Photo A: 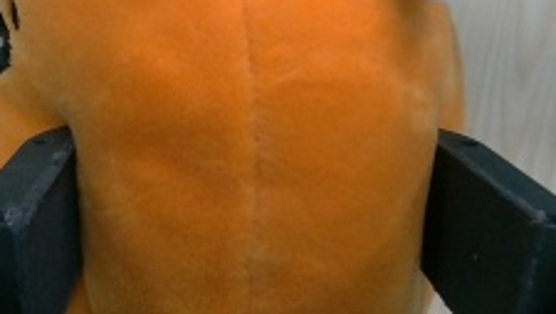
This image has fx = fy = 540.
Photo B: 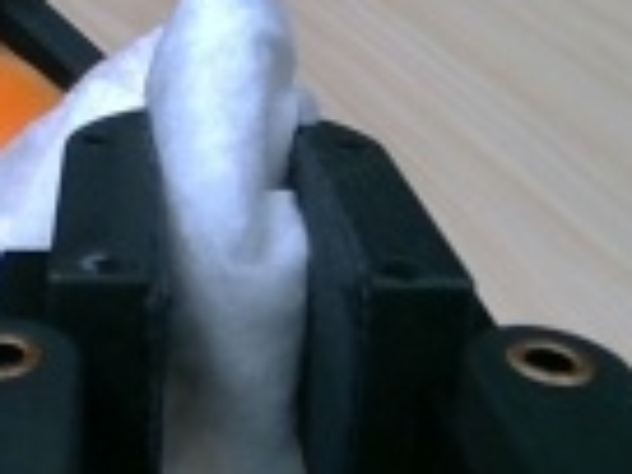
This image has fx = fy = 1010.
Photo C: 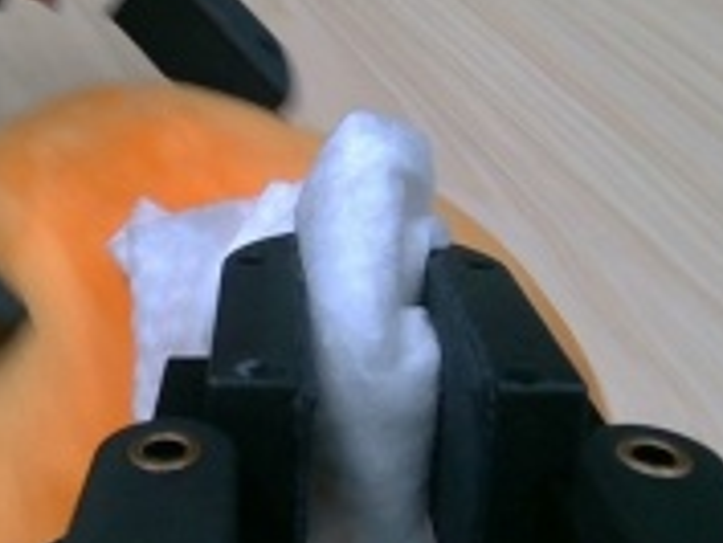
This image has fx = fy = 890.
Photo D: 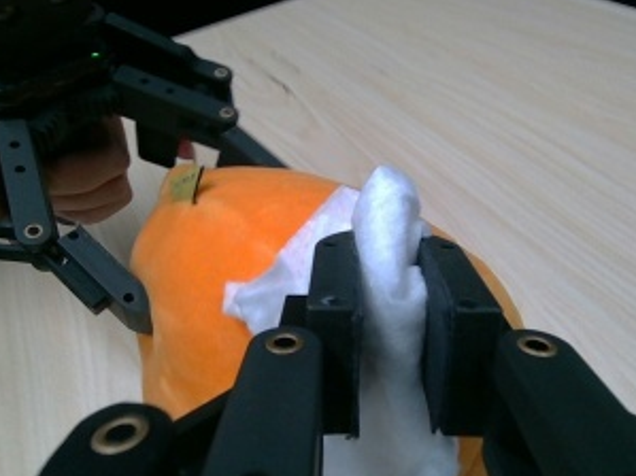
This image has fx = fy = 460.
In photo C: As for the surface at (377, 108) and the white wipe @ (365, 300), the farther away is the surface at (377, 108).
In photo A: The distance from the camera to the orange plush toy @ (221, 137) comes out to 7.0cm.
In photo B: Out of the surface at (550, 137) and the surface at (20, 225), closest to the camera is the surface at (20, 225).
